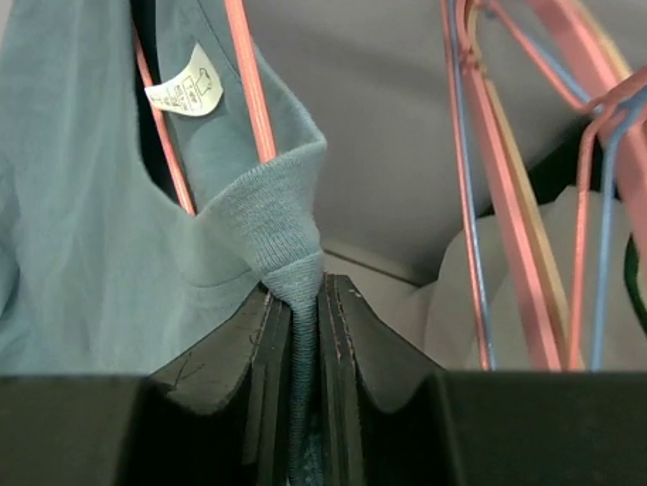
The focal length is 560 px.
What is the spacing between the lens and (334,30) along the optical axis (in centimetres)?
47.0

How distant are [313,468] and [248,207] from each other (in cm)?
5.5

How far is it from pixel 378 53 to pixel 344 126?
0.096 metres

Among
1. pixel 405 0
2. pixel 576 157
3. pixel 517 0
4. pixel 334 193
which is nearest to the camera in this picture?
pixel 517 0

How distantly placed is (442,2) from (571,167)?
0.592ft

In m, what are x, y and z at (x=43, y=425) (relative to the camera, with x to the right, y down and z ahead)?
(-0.016, 0.010, 0.031)

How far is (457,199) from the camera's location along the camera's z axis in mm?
590

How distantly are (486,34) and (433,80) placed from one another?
7.5 centimetres

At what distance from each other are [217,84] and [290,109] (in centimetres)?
5.2

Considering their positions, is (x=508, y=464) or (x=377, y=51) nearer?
(x=508, y=464)

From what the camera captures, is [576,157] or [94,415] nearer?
[94,415]

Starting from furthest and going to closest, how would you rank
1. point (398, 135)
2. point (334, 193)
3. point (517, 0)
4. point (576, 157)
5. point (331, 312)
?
point (334, 193) → point (398, 135) → point (576, 157) → point (517, 0) → point (331, 312)

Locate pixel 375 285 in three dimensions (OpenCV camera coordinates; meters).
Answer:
(0.062, 0.050, 0.670)

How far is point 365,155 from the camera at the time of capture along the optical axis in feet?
1.899

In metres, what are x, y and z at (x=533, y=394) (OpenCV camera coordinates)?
(0.012, 0.009, 0.033)

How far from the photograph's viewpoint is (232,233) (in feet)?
0.419

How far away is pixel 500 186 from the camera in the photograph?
0.327 metres

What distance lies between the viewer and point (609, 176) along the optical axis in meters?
0.231

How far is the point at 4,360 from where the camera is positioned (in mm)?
427

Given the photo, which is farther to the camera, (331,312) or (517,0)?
(517,0)

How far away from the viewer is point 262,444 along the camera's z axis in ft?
0.247

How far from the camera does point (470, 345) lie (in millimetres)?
556
